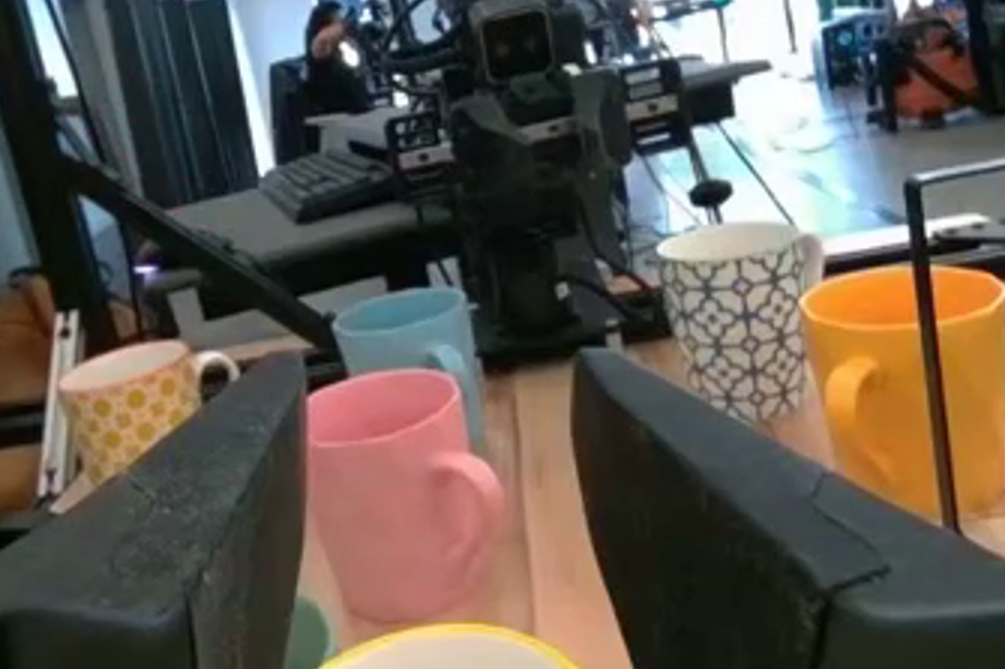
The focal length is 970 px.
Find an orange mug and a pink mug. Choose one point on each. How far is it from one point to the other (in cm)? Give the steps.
Orange mug: at (862, 367), depth ≈ 43.0 cm
Pink mug: at (403, 493), depth ≈ 44.1 cm
Difference in the image plane ≈ 21.3 cm
Depth difference = 44.1 − 43.0 = 1.1 cm
Straight-line distance = √(difference in the image plane² + depth difference²) = √(21.3² + 1.1²) = 21.3 cm
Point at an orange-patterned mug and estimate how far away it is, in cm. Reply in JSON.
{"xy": [130, 391], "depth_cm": 58.2}
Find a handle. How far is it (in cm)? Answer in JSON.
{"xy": [463, 472], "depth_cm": 43.2}
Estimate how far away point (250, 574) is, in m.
0.072
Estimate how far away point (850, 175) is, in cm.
413.6
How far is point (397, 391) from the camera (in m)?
0.507
